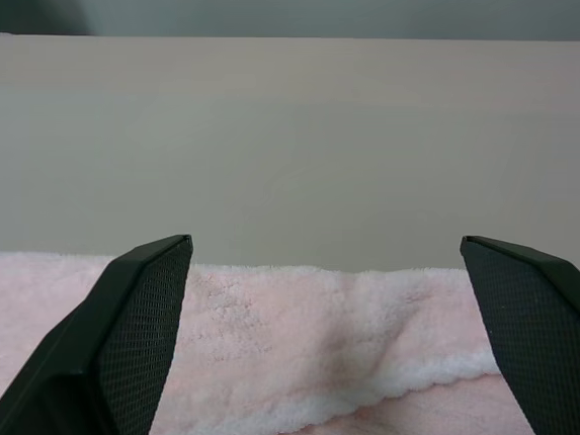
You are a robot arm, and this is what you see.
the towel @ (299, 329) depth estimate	6 inches
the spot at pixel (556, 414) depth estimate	3 inches
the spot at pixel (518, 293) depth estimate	3 inches
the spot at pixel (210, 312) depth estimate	6 inches
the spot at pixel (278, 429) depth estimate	5 inches
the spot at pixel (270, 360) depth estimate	6 inches
